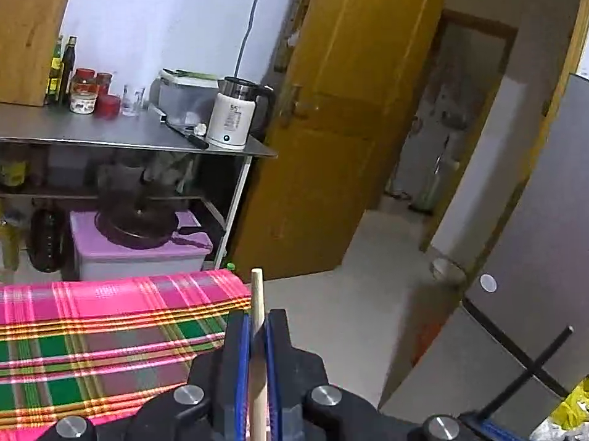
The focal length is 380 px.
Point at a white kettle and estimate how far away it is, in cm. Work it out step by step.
Location: (238, 96)
Edges: (233, 148), (249, 81)
Span in pixels = √((249 - 233)² + (148 - 81)²) = 69 px
Real span ≈ 24.2 cm
Depth = focal length × real span / span in pixels = 380 × 24.2 / 69 = 133.3 cm
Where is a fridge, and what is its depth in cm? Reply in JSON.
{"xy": [577, 212], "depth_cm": 74.8}
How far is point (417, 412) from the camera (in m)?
1.184
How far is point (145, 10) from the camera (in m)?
1.299
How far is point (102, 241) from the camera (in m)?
1.296
